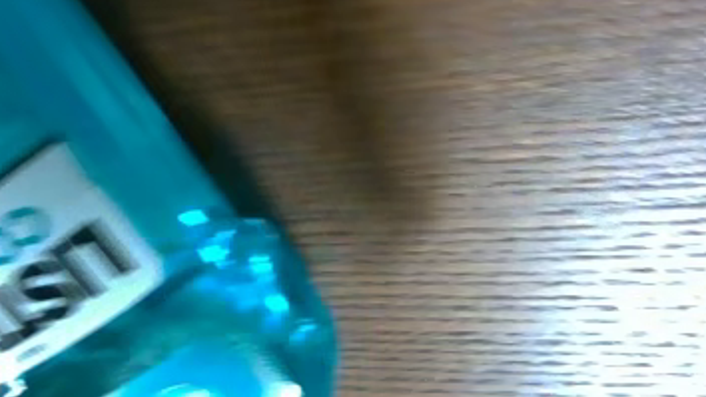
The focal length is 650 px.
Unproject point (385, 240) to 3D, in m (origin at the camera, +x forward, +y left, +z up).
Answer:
(0.120, -0.006, -0.008)

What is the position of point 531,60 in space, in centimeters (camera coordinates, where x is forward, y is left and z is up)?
(10.5, -2.7, 2.1)

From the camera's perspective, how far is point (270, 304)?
0.104 m

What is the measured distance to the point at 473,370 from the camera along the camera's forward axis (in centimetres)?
13.2

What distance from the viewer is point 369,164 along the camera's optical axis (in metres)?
0.113

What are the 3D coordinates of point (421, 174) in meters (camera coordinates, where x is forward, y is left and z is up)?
(0.114, -0.011, 0.004)

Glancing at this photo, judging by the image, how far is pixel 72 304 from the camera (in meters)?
0.089

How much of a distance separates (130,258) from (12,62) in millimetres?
32

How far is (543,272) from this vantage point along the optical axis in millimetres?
122

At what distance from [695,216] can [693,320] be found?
2.1 centimetres

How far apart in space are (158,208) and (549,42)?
6.4cm

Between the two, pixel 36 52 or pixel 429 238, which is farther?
pixel 429 238

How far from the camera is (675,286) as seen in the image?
0.122 m

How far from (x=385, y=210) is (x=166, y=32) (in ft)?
0.159

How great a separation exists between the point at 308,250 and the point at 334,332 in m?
0.018

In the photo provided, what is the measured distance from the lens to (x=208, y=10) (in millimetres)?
102

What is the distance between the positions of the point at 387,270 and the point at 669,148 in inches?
1.95

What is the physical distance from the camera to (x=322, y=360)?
11.2 cm

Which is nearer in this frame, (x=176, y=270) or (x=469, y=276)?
(x=176, y=270)

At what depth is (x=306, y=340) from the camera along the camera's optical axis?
108mm
